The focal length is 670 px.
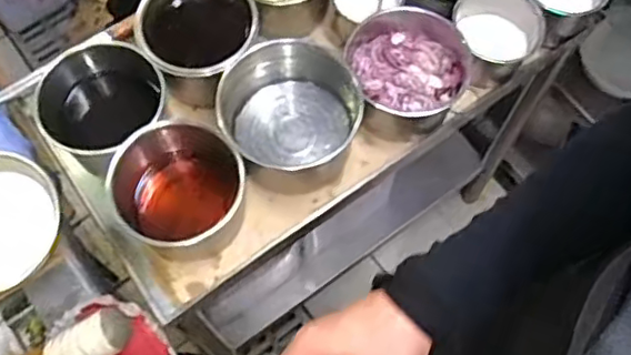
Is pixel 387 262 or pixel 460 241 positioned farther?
pixel 387 262

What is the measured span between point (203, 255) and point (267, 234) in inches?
3.28

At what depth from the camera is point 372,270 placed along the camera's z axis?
1551mm

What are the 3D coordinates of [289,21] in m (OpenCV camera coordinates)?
(-0.036, -0.215, 0.917)

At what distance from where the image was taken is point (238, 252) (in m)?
0.832

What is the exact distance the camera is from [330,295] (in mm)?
1548

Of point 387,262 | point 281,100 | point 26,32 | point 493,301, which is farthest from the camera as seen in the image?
point 26,32

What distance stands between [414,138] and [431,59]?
0.106 metres

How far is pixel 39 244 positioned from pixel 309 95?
38.0 centimetres

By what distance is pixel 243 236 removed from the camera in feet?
2.738

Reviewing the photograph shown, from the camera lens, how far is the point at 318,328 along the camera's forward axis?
1.607ft

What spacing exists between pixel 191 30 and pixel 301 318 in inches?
33.85

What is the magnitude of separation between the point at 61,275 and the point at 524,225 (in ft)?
1.853

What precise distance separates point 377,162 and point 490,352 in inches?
16.80

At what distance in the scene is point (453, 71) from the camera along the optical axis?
2.835ft

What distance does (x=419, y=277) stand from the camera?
496 millimetres

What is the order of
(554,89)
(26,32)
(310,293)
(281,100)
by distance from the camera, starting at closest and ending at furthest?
1. (281,100)
2. (554,89)
3. (310,293)
4. (26,32)

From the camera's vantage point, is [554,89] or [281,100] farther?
[554,89]

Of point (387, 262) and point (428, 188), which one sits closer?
point (428, 188)

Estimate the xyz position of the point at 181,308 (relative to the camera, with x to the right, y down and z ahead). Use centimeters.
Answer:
(-16.1, 15.8, 80.2)

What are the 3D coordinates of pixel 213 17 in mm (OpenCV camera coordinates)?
(-132, -208, 864)

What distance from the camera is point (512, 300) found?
47.3 cm

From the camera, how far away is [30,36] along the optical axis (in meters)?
1.824
